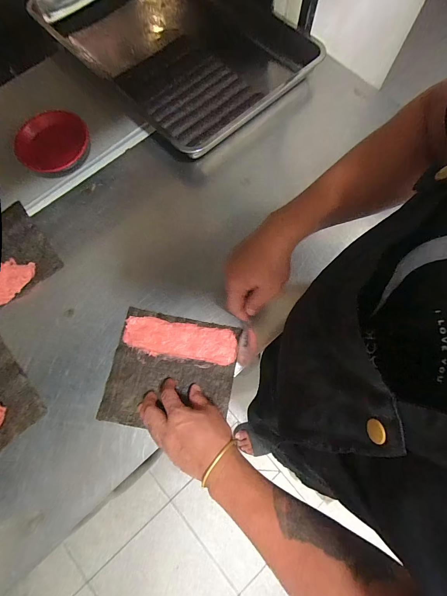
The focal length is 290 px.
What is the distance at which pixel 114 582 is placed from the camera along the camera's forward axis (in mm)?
1056

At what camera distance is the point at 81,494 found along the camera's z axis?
42.8 cm

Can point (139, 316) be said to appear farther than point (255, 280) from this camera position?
Yes

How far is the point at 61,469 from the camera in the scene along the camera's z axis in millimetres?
439

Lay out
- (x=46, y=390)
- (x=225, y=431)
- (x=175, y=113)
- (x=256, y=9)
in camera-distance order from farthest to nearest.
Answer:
(x=256, y=9)
(x=175, y=113)
(x=46, y=390)
(x=225, y=431)

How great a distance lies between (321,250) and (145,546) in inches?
49.10

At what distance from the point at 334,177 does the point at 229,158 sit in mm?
320

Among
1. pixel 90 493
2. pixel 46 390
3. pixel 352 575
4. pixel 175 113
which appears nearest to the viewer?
pixel 352 575

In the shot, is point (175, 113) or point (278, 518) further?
point (175, 113)

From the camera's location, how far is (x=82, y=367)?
484 millimetres

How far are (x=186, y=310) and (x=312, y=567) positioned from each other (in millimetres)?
362

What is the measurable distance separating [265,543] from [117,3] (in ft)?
3.590

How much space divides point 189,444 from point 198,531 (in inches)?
39.50

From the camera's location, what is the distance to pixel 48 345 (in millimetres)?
491

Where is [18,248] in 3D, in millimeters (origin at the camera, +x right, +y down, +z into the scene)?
(-372, -90, 529)

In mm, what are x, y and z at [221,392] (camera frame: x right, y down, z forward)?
(-3, 149, 461)

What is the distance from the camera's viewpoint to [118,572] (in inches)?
41.86

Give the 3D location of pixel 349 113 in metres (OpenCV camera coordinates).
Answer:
(0.270, -0.395, 0.623)

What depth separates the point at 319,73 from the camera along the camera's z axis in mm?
595

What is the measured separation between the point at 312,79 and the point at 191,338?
1.905 ft

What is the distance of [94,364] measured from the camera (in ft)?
1.589

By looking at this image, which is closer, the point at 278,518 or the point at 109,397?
the point at 278,518

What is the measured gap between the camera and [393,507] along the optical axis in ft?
0.586
